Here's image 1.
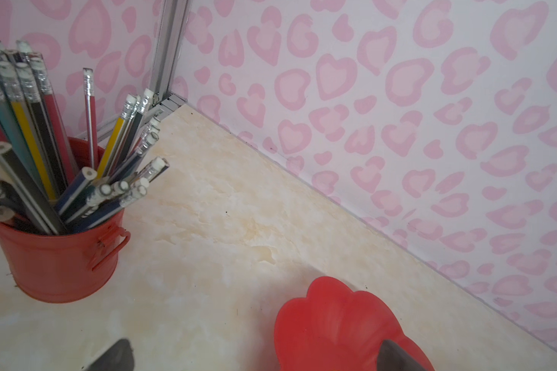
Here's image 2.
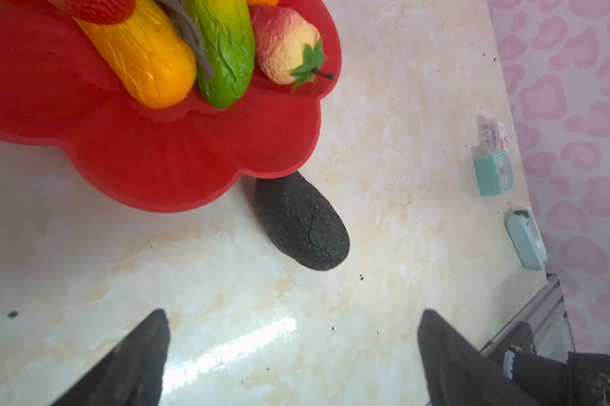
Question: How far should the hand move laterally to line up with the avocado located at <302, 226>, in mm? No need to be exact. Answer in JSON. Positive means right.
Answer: {"right_mm": 9}

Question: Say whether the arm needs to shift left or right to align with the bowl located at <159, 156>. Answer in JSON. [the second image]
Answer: {"value": "left"}

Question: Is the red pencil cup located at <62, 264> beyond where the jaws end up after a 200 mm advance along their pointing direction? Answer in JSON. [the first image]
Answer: {"value": false}

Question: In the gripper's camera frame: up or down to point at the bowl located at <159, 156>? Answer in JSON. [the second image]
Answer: {"value": "up"}

